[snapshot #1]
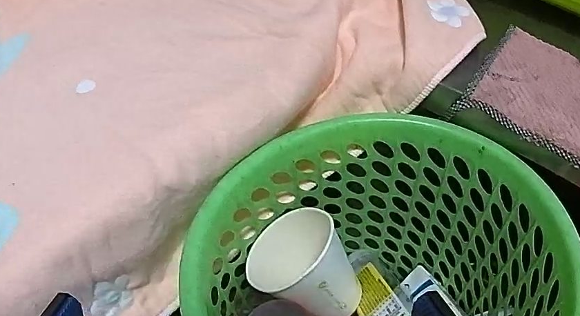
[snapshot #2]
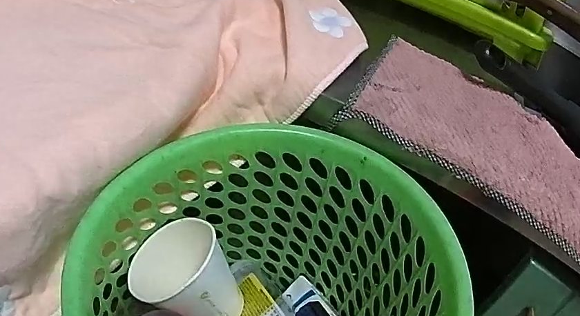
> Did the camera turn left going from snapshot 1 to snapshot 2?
No.
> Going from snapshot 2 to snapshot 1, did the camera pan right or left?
Left.
